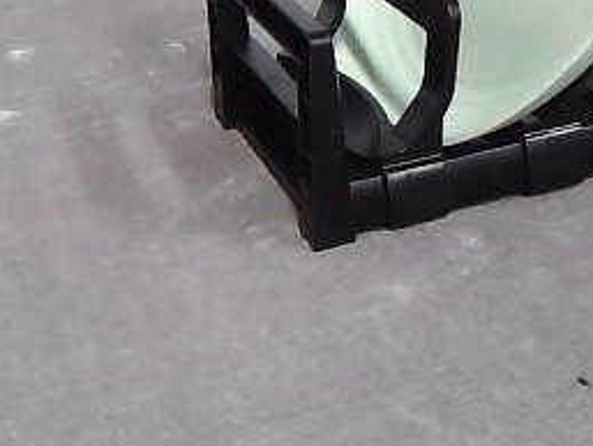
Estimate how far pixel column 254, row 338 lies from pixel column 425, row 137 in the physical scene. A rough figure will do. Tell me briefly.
Around 10 cm.

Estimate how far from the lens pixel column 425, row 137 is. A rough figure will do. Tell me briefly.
It's about 38 cm away.

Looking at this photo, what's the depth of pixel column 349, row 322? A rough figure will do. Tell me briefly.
33 cm, roughly.

